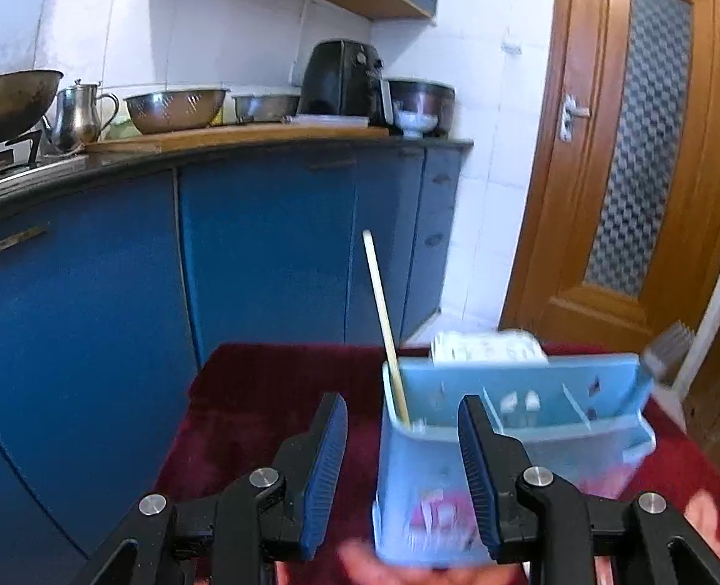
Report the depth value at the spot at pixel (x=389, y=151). 969 millimeters
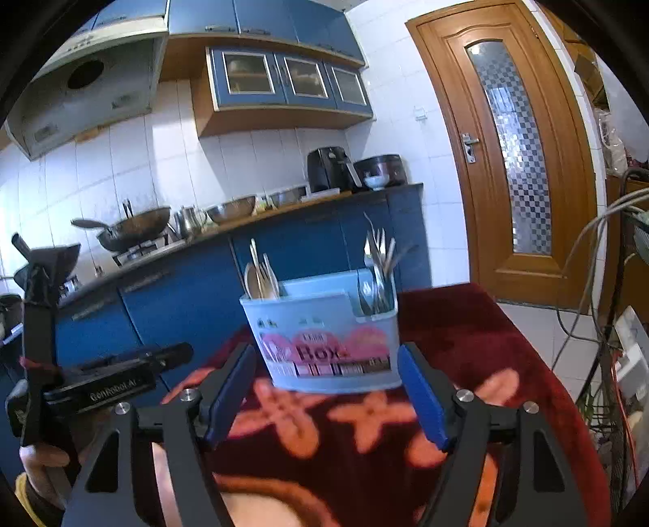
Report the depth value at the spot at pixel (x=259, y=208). 1250 millimeters
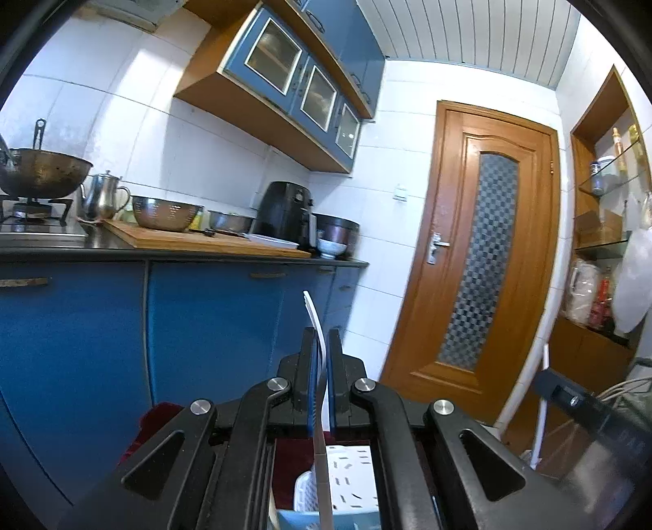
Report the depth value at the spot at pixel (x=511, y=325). 1123 millimeters
